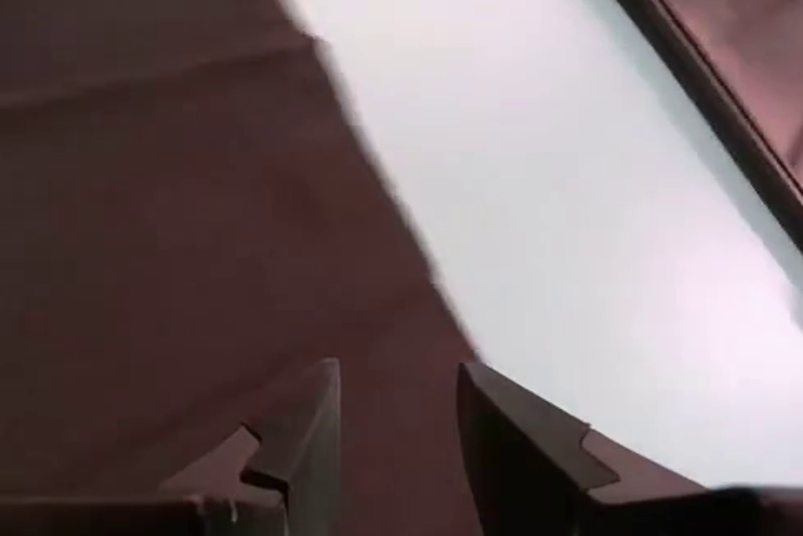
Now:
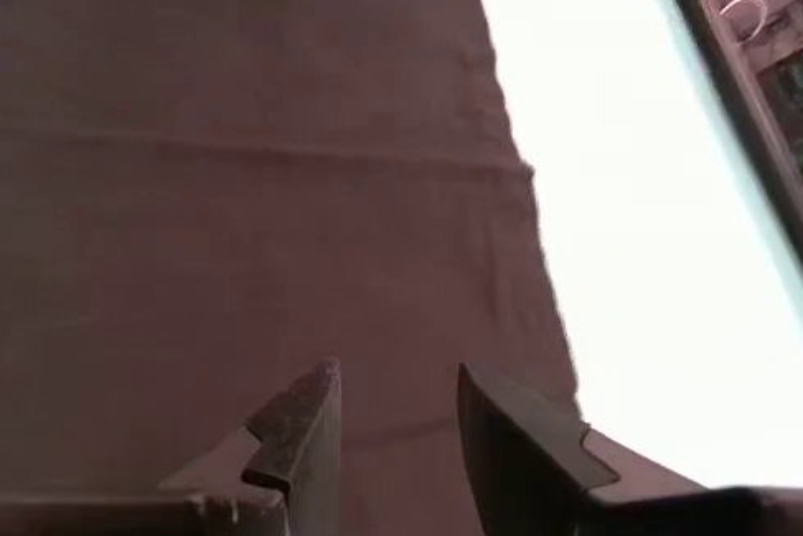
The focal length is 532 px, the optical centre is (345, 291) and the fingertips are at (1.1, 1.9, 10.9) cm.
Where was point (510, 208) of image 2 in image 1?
[314, 91]
